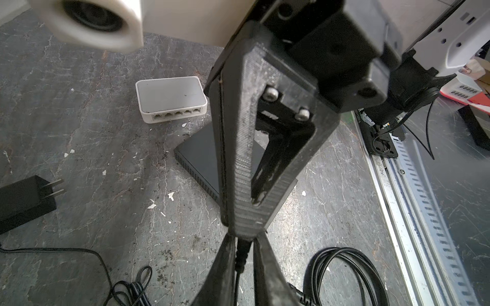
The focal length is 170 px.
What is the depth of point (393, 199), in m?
0.324
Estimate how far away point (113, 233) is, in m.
0.197
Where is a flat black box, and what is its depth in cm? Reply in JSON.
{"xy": [196, 161], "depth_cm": 23.6}
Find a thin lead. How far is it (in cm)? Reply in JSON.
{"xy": [79, 250], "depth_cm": 18.2}
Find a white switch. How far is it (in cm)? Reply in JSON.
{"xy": [171, 102], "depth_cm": 27.8}
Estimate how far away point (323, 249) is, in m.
0.246
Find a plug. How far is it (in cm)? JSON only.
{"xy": [242, 255], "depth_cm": 7.8}
